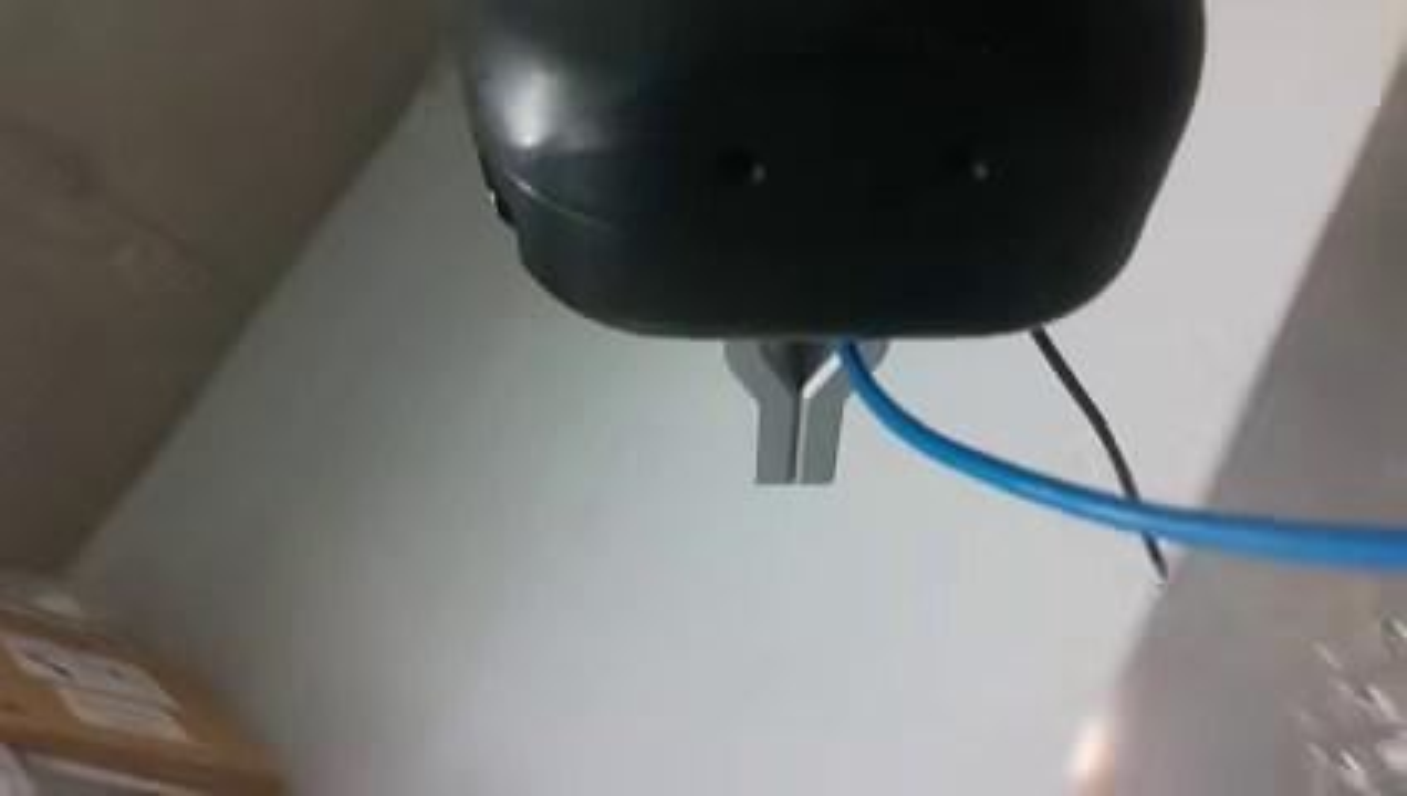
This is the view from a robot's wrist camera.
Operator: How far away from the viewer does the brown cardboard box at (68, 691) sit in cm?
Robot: 127.9 cm.
